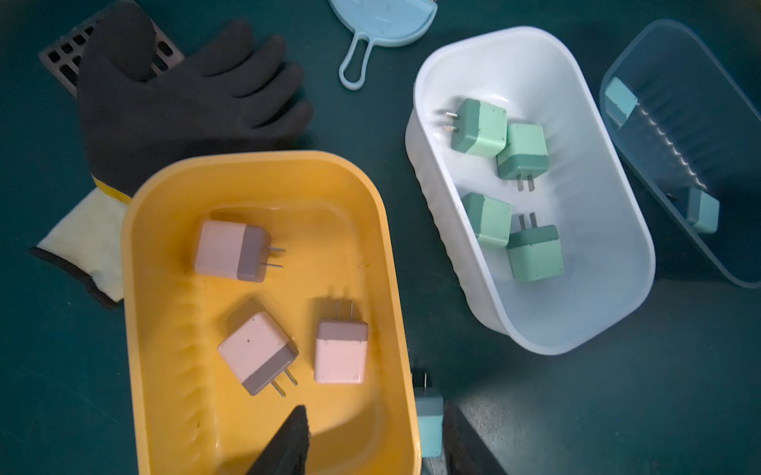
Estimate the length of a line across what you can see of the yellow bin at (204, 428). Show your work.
True size: about 16.0 cm
Edge pixels: (127, 330), (400, 308)
Apparent size = sqrt((400 - 127)^2 + (330 - 308)^2) = 274 px
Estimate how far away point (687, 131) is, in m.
0.305
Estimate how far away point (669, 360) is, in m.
0.294
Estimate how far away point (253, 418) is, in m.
0.213
